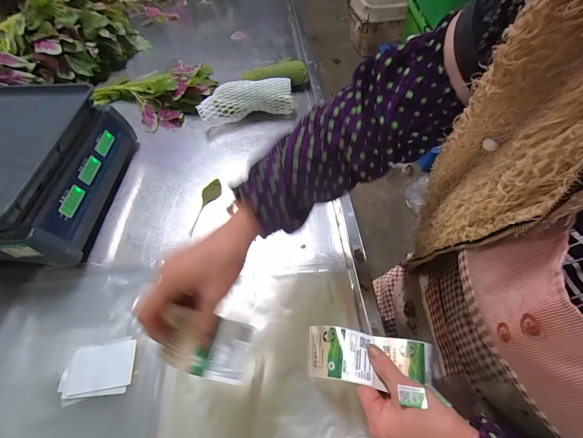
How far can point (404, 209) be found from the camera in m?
1.39

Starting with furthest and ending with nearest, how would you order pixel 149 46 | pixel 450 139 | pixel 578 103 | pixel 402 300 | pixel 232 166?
pixel 149 46
pixel 232 166
pixel 402 300
pixel 450 139
pixel 578 103

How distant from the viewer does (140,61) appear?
855 millimetres

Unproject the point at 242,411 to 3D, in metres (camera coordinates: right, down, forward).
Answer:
(-0.062, 0.243, 0.352)

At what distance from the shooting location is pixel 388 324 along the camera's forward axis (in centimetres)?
55.3

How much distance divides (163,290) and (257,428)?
0.742 ft

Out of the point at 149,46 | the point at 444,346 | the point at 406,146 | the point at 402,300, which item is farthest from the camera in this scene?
the point at 149,46

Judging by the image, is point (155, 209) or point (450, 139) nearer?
point (450, 139)

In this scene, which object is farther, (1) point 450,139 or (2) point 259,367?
(2) point 259,367

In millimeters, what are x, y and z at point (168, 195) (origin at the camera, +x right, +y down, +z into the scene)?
(-246, -47, 554)

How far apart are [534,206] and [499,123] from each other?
0.221ft

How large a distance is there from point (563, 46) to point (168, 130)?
0.69m

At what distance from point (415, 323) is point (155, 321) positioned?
404 mm

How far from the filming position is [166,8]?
41.54 inches

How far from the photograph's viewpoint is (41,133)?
1.577ft

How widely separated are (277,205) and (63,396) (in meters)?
0.39

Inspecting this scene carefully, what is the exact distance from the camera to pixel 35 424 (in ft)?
1.18

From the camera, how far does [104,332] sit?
41.5 centimetres

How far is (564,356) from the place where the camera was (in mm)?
170

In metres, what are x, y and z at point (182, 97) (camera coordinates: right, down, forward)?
(-0.263, -0.293, 0.675)

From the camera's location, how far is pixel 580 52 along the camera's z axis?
15.4 cm

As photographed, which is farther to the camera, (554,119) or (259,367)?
(259,367)

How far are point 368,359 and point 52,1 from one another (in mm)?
1072
